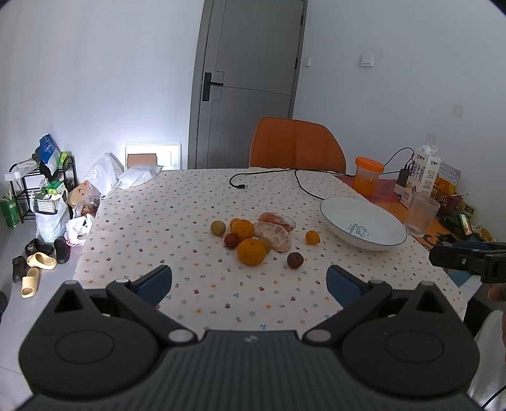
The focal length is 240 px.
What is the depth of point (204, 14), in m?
1.29
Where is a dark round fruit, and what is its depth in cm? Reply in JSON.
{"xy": [294, 259], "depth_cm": 34.9}
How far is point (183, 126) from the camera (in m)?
1.72
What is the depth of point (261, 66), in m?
1.66
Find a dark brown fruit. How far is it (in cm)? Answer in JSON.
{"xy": [231, 240], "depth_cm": 37.3}
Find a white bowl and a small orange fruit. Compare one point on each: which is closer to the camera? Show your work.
White bowl: pixel (362, 224), depth: about 50.0 cm
Small orange fruit: pixel (252, 253), depth: about 34.0 cm
Compare the depths: 34.0 < 50.0
Closer: small orange fruit
